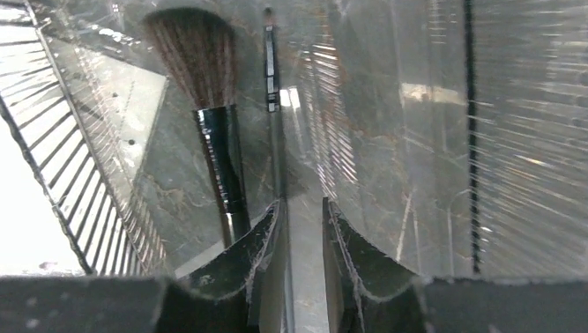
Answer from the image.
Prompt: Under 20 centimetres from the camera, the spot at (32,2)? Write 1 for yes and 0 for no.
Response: 1

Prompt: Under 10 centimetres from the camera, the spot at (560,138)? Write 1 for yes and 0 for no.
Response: 0

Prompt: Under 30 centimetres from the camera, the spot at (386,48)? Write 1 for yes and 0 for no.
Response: 1

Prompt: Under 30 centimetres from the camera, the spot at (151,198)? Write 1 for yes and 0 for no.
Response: 1

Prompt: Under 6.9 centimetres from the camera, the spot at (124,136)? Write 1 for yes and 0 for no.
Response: 0

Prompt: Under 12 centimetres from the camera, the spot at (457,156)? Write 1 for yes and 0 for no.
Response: 0

